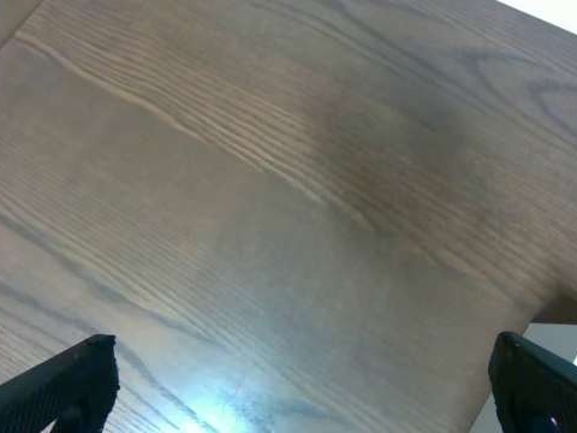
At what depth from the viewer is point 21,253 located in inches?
16.74

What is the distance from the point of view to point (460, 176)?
436mm

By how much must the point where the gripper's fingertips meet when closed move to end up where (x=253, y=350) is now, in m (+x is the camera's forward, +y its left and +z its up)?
(0.299, 0.037, -0.102)

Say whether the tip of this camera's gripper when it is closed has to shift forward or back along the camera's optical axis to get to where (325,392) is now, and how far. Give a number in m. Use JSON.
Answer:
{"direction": "forward", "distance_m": 0.288}

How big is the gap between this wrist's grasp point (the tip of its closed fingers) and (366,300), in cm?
32.4

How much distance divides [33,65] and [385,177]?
45.1 centimetres

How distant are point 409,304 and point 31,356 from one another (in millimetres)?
390

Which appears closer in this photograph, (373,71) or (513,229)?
(513,229)

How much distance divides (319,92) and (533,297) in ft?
1.074

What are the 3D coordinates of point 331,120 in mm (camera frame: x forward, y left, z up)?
(456, -50, 112)

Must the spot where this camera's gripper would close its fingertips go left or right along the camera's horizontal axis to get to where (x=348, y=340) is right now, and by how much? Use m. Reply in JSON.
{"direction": "right", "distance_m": 0.059}

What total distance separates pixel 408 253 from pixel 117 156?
0.344 metres

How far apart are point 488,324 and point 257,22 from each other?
0.444 meters

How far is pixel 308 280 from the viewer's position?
0.411 metres

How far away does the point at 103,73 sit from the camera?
480 millimetres

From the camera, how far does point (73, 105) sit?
469mm

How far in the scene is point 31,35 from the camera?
49.6cm

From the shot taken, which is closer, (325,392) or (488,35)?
(325,392)

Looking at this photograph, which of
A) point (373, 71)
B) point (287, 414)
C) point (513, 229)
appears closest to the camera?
point (287, 414)

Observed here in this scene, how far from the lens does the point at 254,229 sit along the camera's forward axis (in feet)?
1.398

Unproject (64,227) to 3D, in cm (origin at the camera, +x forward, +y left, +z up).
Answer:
(43.1, 24.7, -1.3)

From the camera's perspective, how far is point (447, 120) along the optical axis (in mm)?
453

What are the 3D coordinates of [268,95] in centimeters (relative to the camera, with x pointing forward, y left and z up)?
(46.7, 2.4, 14.4)

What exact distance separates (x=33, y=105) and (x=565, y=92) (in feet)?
2.102

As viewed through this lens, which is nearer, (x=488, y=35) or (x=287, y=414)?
(x=287, y=414)

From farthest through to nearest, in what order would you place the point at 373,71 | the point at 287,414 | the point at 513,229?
the point at 373,71 → the point at 513,229 → the point at 287,414

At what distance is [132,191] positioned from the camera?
44.0 cm
